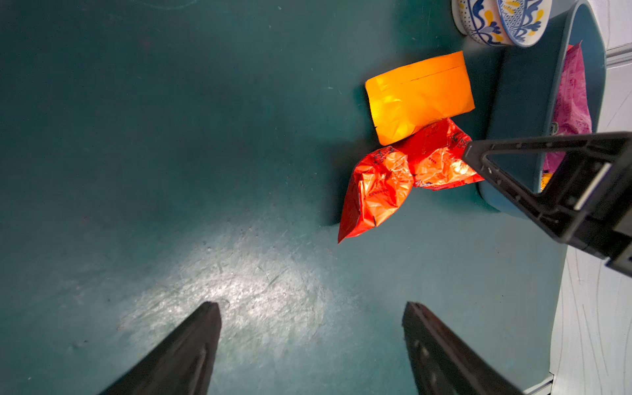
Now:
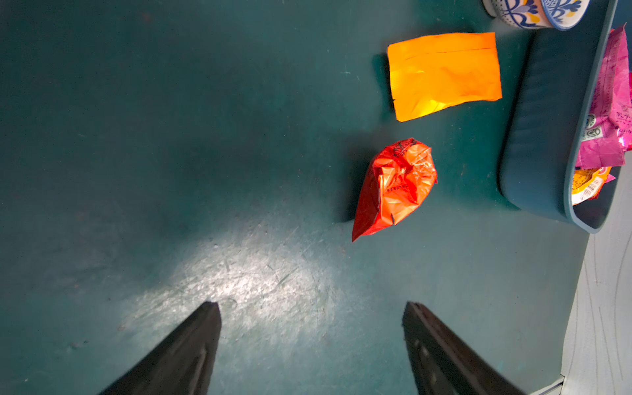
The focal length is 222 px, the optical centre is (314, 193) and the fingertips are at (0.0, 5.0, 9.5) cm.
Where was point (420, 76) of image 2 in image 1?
[397, 104]
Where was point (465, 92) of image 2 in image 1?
[439, 110]
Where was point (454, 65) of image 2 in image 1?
[428, 89]
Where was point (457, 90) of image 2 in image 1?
[432, 110]
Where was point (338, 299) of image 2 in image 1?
[327, 298]
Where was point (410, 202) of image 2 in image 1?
[390, 205]
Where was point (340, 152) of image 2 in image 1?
[325, 160]
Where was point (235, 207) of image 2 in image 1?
[227, 212]
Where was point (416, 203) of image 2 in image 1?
[395, 206]
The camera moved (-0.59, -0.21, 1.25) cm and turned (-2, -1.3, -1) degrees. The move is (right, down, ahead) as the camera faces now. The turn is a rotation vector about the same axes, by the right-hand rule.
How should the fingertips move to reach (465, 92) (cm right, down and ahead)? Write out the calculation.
Same point in image 1: (439, 110)
Lens distortion: small
With the camera's turn undone = (439, 110) rotated by (2, 1.3, 1) degrees = (449, 102)
Parallax in x = 449 - 465 = -16 px
Pixels from centre = 449 - 314 = 135 px
Depth = (focal length * move right - pixels from centre * move ahead) / parallax = (222 * (-0.59) - 135 * 1.25) / (-16) = (-130.98 - 168.75) / (-16) = -299.73 / (-16) = 18.7 cm
Right of the camera: about 12.7 cm
Down from the camera: about -8.0 cm
From the fingertips = (right, down, depth) - fingertips = (12.7, -8.0, 18.7) - (0.0, 5.0, 9.5) = (12.7, -13.0, 9.2) cm
Between the fingers? no
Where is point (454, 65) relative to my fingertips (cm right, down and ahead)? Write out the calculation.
Same point in image 1: (428, 89)
Lens distortion: small
With the camera's turn undone = (428, 89) rotated by (2, 1.3, 1) degrees = (438, 80)
Parallax in x = 438 - 454 = -16 px
Pixels from centre = 438 - 314 = 124 px
Depth = (focal length * move right - pixels from centre * move ahead) / parallax = (222 * (-0.59) - 124 * 1.25) / (-16) = (-130.98 - 155) / (-16) = -285.98 / (-16) = 17.9 cm
Right of the camera: about 11.4 cm
Down from the camera: about -9.7 cm
From the fingertips = (right, down, depth) - fingertips = (11.4, -9.7, 17.9) - (0.0, 5.0, 9.5) = (11.4, -14.7, 8.4) cm
Between the fingers? no
